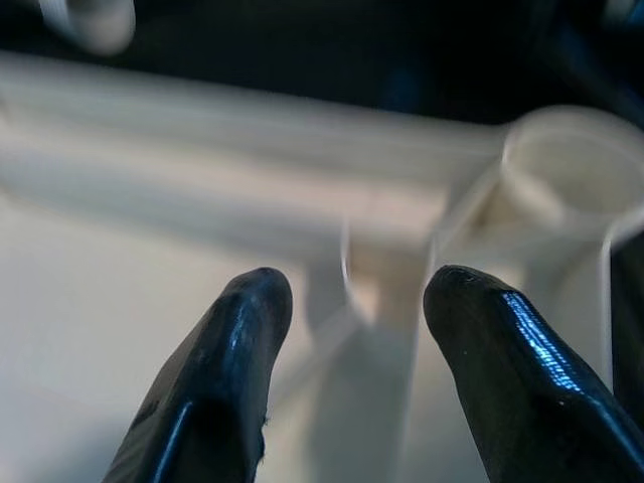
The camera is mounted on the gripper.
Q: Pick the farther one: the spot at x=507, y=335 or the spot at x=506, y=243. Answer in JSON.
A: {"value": "spot at x=506, y=243"}
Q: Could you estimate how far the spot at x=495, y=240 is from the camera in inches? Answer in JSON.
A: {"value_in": 5.3}
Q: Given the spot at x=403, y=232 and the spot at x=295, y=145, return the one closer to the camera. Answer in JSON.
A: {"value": "spot at x=403, y=232"}
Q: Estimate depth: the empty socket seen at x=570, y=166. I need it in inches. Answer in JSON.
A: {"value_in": 5.6}
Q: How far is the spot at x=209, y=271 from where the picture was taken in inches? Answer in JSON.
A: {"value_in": 5.9}
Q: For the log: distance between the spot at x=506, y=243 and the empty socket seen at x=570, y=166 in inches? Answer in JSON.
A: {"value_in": 1.5}
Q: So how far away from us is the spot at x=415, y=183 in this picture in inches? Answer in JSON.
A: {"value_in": 6.0}
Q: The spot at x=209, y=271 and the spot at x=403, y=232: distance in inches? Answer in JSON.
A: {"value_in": 2.8}
